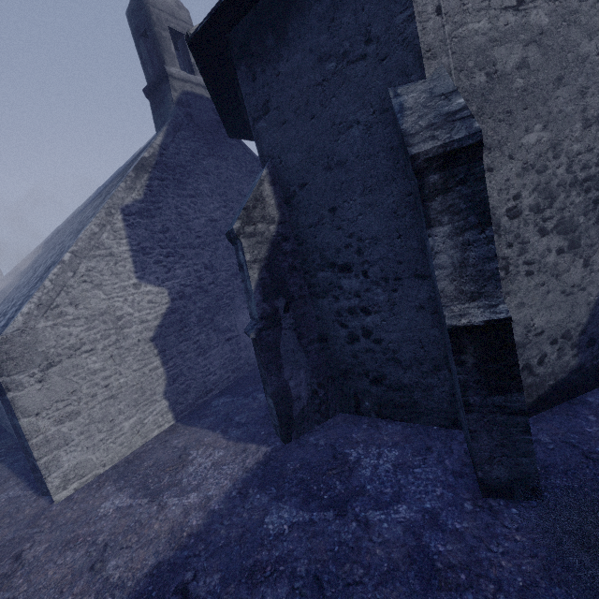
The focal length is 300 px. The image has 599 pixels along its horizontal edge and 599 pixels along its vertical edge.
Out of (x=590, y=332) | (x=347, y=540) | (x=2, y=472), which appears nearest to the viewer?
(x=347, y=540)

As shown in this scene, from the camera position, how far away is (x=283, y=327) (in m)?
5.59

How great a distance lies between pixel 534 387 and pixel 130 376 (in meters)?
8.00

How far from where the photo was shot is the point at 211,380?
8.88 m

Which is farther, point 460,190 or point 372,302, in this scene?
point 372,302

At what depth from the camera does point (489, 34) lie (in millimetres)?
3918

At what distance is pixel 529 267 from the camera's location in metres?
4.41

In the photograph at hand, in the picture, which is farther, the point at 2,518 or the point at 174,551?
the point at 2,518

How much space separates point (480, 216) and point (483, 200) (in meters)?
0.16

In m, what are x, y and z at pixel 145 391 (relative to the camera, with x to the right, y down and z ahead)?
(-3.74, 2.24, 7.28)

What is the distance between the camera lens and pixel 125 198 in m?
7.49

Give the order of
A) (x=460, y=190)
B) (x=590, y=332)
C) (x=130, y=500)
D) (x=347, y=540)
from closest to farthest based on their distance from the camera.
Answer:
(x=460, y=190) → (x=347, y=540) → (x=590, y=332) → (x=130, y=500)

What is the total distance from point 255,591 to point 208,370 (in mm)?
6087

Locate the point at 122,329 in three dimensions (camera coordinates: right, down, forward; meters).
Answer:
(-4.16, 0.71, 7.03)

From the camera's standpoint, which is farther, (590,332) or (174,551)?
(590,332)

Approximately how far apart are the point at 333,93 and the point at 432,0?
1512mm

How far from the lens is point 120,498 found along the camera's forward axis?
17.6 feet

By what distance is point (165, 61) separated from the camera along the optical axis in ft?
30.0

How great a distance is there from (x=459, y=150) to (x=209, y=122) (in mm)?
9495

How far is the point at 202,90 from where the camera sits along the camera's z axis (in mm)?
10008

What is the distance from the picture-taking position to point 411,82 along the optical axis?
3.89 meters

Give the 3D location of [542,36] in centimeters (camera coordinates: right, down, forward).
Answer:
(332, -360, 409)

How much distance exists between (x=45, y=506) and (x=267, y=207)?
7.06 meters
